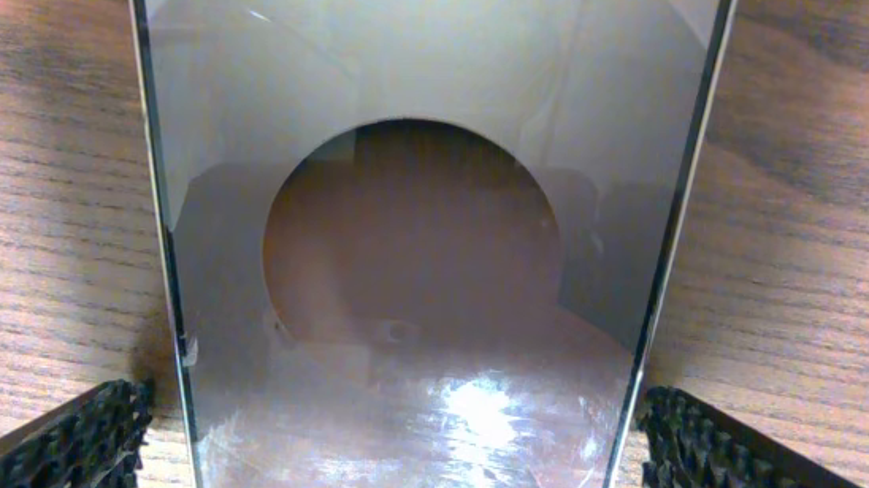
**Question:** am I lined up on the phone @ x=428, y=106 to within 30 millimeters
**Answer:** nope

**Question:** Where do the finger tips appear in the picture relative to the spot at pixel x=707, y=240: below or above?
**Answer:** Below.

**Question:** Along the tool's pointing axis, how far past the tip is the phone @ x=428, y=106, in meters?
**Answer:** 0.007 meters forward.

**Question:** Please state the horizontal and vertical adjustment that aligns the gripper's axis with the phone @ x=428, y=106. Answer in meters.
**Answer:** 0.004 meters right, 0.055 meters up.

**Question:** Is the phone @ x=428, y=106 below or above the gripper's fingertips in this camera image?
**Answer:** Above.

